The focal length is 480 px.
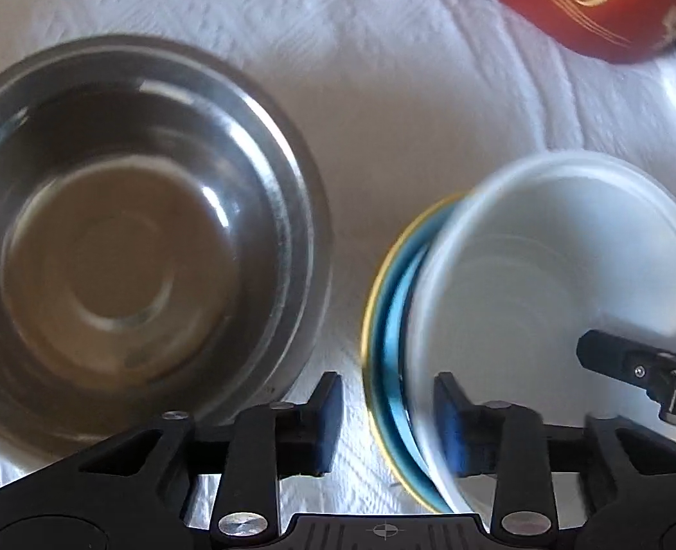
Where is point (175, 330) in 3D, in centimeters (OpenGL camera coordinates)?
(-7.4, -2.5, -20.8)

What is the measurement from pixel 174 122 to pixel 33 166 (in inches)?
2.74

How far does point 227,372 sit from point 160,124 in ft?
0.370

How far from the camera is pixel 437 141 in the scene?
0.282 m

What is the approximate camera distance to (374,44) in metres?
0.283

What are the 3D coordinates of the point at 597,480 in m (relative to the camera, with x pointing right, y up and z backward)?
(0.044, -0.036, -0.069)

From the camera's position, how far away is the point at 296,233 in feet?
0.614

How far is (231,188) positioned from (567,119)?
0.880 ft

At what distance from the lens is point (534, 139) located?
1.024 ft

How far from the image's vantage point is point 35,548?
0.050 m

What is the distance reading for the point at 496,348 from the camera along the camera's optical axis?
164mm

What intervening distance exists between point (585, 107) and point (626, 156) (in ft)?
0.191

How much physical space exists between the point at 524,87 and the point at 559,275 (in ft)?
0.717

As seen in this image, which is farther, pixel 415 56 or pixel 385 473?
pixel 415 56

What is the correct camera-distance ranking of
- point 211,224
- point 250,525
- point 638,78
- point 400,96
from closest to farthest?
point 250,525, point 211,224, point 400,96, point 638,78

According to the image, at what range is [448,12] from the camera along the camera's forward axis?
1.023 ft

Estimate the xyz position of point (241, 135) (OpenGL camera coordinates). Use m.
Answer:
(-0.041, 0.058, -0.192)

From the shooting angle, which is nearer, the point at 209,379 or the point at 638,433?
the point at 638,433

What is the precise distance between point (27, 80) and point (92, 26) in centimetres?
9.9

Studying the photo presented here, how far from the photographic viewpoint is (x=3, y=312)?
0.176 metres

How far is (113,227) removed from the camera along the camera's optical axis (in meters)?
0.206

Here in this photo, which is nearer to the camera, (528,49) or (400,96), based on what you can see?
(400,96)

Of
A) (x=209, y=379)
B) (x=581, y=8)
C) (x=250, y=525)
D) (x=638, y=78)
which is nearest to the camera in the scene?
(x=250, y=525)
